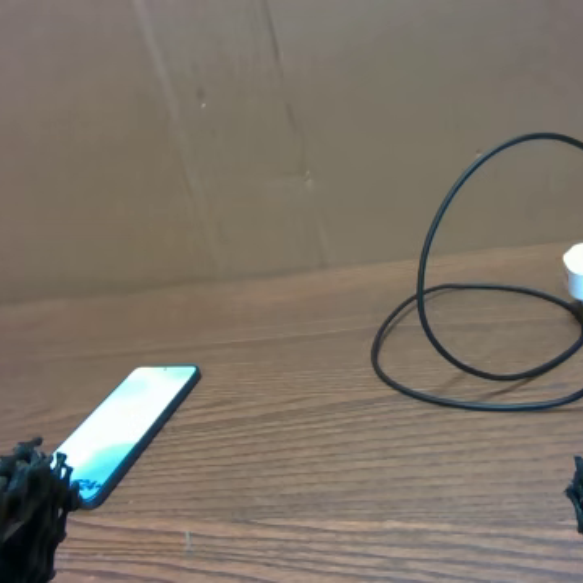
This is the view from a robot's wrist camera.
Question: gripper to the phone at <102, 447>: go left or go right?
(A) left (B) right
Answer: A

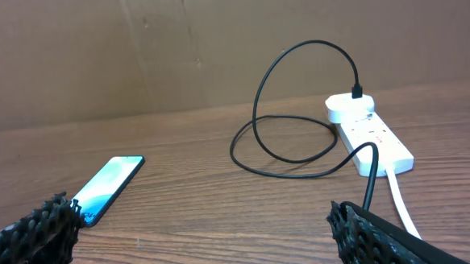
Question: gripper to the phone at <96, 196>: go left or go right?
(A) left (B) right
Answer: A

